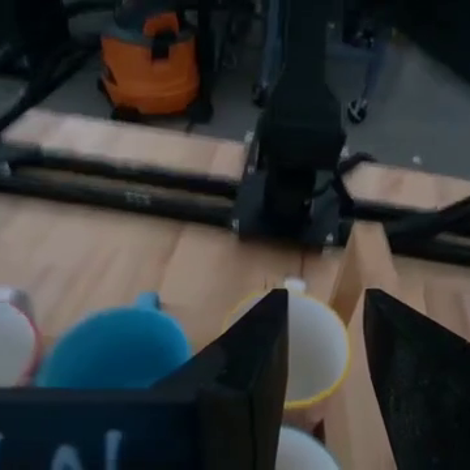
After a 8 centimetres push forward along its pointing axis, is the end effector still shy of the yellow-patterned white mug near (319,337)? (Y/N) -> Y
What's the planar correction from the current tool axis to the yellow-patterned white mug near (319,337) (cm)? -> You'd move 0.6 centimetres to the right and 10.0 centimetres down.
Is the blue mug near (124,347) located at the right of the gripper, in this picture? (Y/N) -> N
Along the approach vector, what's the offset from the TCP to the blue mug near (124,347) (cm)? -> Close to 13.9 centimetres.
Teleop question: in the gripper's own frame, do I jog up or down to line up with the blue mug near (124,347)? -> In the end effector's frame, pointing straight at the blue mug near (124,347) requires the gripper to move down.
